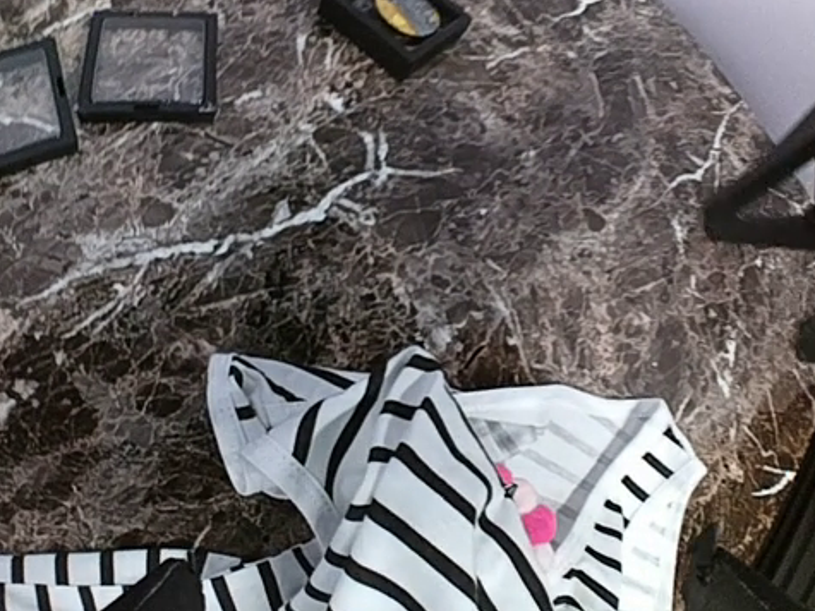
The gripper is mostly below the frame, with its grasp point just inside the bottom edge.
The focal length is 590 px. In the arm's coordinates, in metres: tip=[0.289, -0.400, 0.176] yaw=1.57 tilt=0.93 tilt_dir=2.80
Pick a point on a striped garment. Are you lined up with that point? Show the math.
Striped garment: pixel (416, 599)
Going straight down, the gripper lands at: (321, 575)
Error right in the picture: about 0.025 m
Error up in the picture: about -0.007 m
Picture right, in the arm's axes = (cos(yaw), sin(yaw)) = (cos(1.57), sin(1.57)) = (0.001, 1.000)
Picture up, in the arm's axes = (-sin(yaw), cos(yaw)) = (-1.000, 0.001)
Move = error right * picture right + error up * picture up = 0.025 * (0.001, 1.000) + (-0.007) * (-1.000, 0.001) = (0.007, 0.025) m
Target = tip + move = (0.289, -0.400) + (0.007, 0.025) = (0.296, -0.375) m
Distance to move = sqrt(0.007^2 + 0.025^2) = 0.026 m
Lined up (within 0.02 m)? 0.026 >= 0.02, so no
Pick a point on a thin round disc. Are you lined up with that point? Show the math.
Thin round disc: pixel (407, 12)
Going straight down, the gripper lands at: (321, 575)
Error right in the picture: about 0.039 m
Error up in the picture: about 0.298 m
Picture right, in the arm's axes = (cos(yaw), sin(yaw)) = (cos(1.57), sin(1.57)) = (0.001, 1.000)
Picture up, in the arm's axes = (-sin(yaw), cos(yaw)) = (-1.000, 0.001)
Move = error right * picture right + error up * picture up = 0.039 * (0.001, 1.000) + 0.298 * (-1.000, 0.001) = (-0.298, 0.039) m
Target = tip + move = (0.289, -0.400) + (-0.298, 0.039) = (-0.009, -0.361) m
Distance to move = sqrt((-0.298)^2 + 0.039^2) = 0.301 m
Lined up (within 0.02 m)? 0.301 >= 0.02, so no
